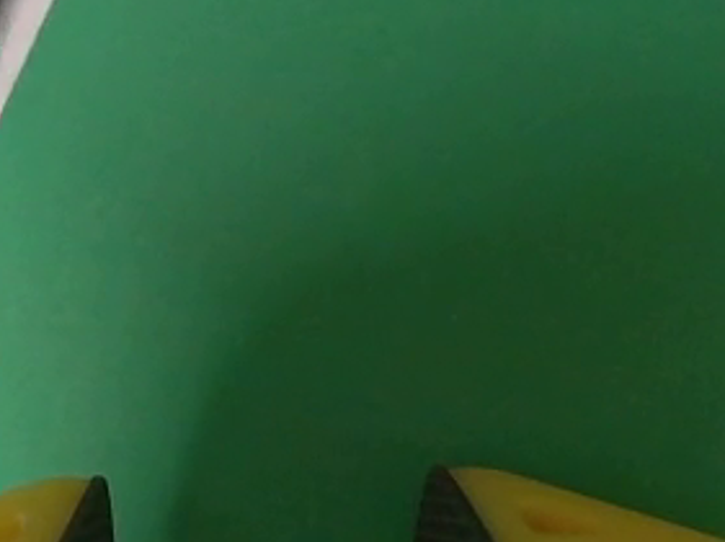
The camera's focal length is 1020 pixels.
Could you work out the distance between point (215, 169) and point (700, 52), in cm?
4.4 cm.

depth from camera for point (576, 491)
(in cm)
9.5 cm.

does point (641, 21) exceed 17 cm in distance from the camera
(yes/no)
No.

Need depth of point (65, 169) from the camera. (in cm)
10.0 cm.

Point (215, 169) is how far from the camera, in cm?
9.6 cm.

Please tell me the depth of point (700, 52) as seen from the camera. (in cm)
8.5 cm.

